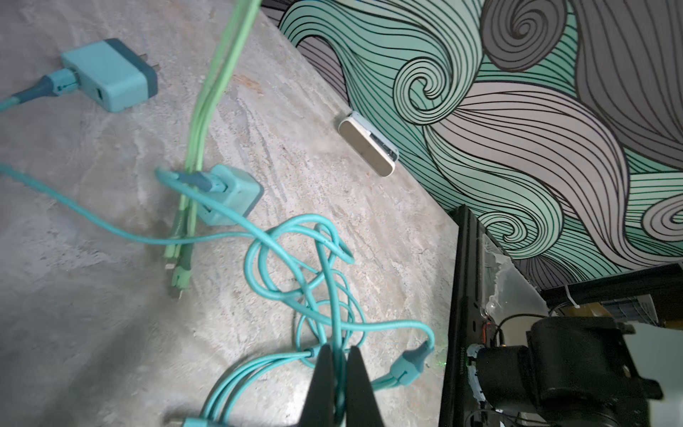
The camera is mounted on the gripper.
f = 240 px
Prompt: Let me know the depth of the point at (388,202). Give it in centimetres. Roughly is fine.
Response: about 37 cm

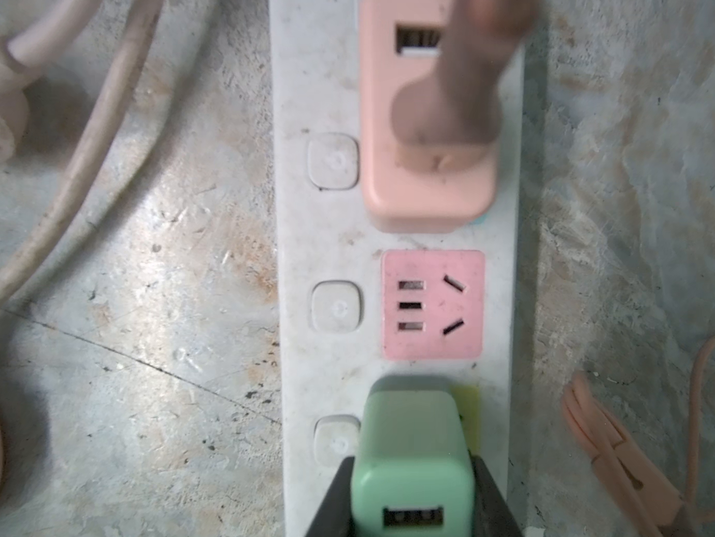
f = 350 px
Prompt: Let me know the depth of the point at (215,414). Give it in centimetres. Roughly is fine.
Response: about 15 cm

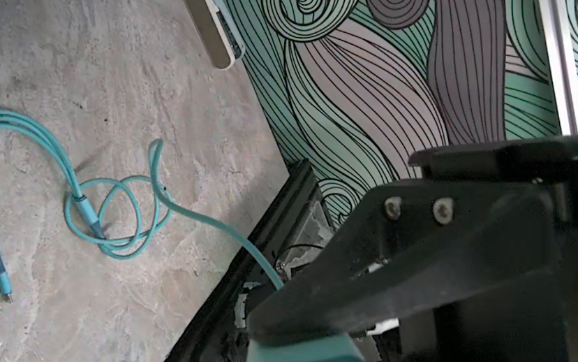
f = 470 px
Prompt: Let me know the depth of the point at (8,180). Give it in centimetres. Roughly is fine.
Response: about 34 cm

